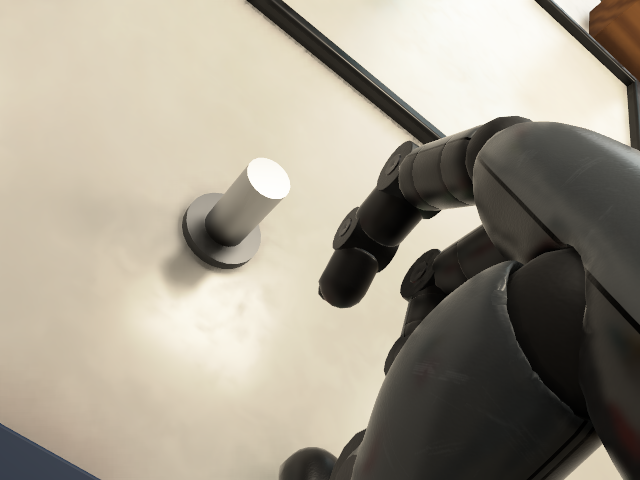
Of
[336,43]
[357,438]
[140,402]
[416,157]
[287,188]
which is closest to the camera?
[357,438]

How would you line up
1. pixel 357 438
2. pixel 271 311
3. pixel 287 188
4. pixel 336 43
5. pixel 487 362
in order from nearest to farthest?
pixel 487 362 → pixel 357 438 → pixel 287 188 → pixel 271 311 → pixel 336 43

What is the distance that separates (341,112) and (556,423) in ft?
1.660

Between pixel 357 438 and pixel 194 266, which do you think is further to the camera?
pixel 194 266

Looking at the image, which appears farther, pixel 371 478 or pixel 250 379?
pixel 250 379

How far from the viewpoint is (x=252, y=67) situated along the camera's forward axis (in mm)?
527

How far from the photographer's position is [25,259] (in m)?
0.341

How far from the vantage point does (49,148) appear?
382 millimetres

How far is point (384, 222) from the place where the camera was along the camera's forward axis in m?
0.179

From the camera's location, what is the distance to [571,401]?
0.082m

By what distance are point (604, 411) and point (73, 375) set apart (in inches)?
12.17

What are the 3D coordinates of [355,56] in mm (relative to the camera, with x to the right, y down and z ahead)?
(37, -189, 624)

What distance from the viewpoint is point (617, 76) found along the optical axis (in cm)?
104.1

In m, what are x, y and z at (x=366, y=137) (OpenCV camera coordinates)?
(0.044, -0.096, 0.569)

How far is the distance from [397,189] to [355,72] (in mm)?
438

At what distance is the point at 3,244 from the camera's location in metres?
0.338

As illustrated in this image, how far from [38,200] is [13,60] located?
0.349 feet

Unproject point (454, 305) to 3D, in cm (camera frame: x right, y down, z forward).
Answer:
(2.0, 1.0, 9.2)

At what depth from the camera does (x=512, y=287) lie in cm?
8.8

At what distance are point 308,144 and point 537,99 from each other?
442mm

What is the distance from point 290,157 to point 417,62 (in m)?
0.268

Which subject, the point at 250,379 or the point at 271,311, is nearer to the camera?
the point at 250,379

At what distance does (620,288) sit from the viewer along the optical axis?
7.2 centimetres
